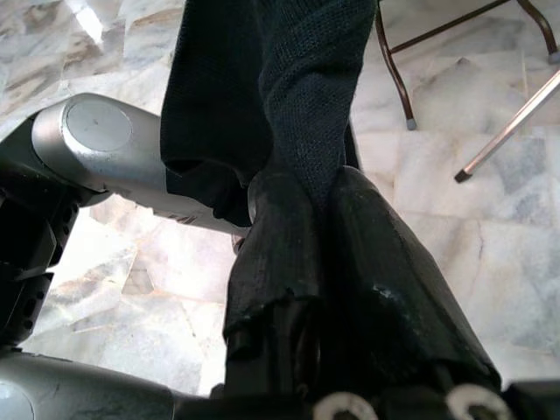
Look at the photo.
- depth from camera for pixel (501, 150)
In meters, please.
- Close to 0.91 m.
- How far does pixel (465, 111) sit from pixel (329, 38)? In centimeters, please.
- 108 cm
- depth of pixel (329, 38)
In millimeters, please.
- Close to 72 mm.
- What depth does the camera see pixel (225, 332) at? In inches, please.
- 3 in, roughly.
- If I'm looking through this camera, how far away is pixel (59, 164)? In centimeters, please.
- Estimated at 29 cm.
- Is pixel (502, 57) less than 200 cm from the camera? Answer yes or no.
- yes
